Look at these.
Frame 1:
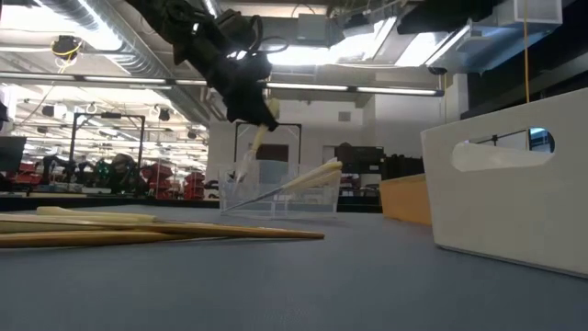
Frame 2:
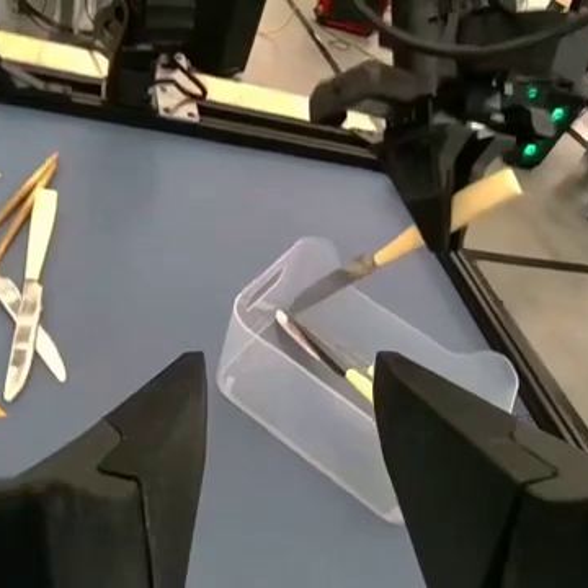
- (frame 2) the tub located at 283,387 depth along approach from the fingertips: 8.5 inches
